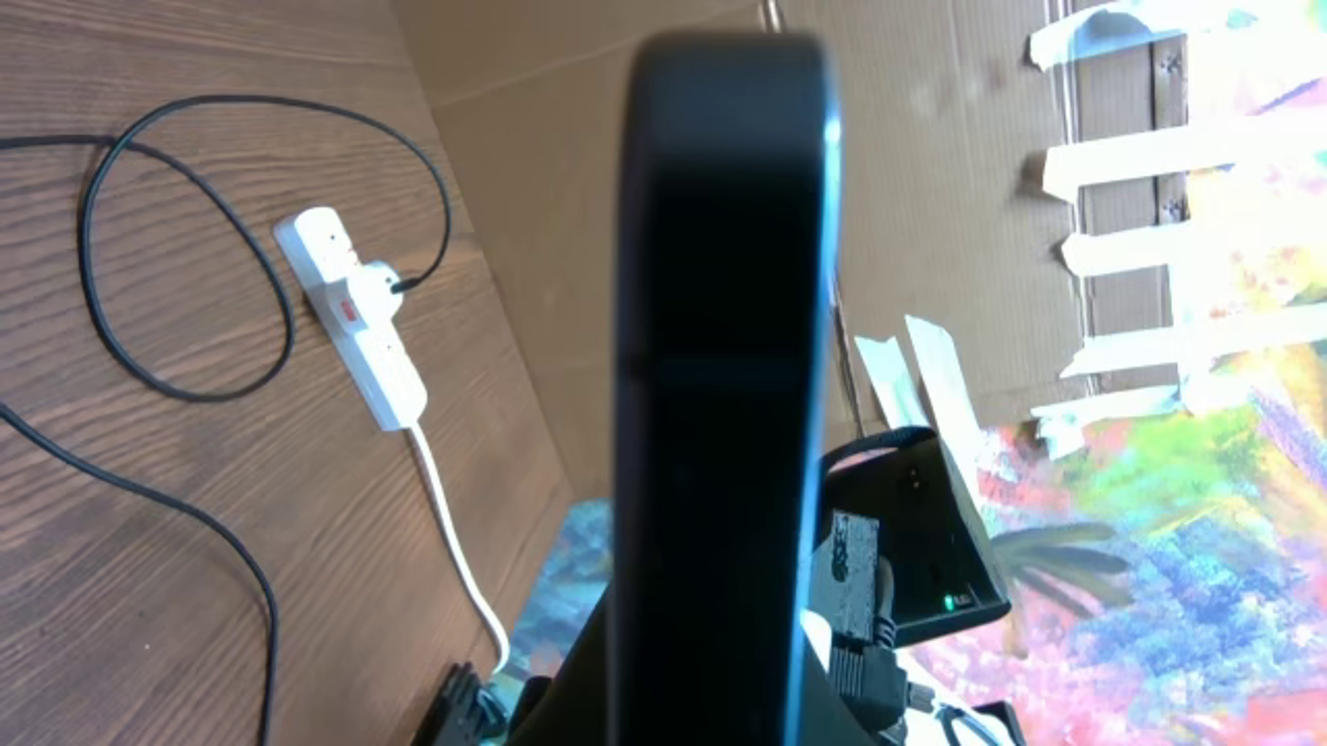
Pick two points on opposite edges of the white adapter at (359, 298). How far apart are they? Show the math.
Real span ≈ 20.3 cm
Edges: (310, 210), (422, 410)
Apparent span = sqrt((422 - 310)^2 + (410 - 210)^2) = 229 px
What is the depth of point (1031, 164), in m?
0.801
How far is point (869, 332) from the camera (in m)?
0.900
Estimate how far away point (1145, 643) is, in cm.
105.1
